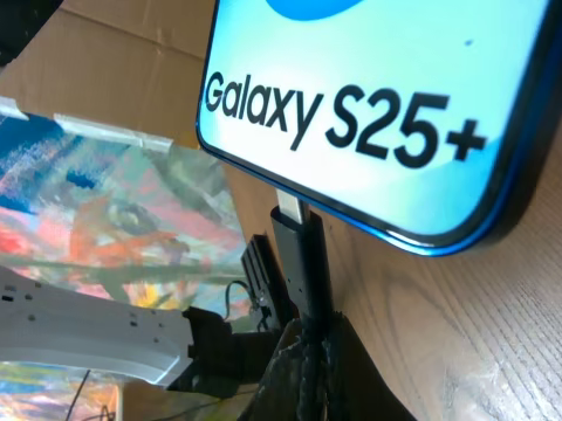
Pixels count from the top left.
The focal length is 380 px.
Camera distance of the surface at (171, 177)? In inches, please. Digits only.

38.0

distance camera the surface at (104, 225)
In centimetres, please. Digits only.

100.9

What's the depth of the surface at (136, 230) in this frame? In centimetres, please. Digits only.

105.2

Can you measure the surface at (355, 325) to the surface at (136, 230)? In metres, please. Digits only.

0.791

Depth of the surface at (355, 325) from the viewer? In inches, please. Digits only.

16.6

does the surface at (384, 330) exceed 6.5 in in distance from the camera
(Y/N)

Y

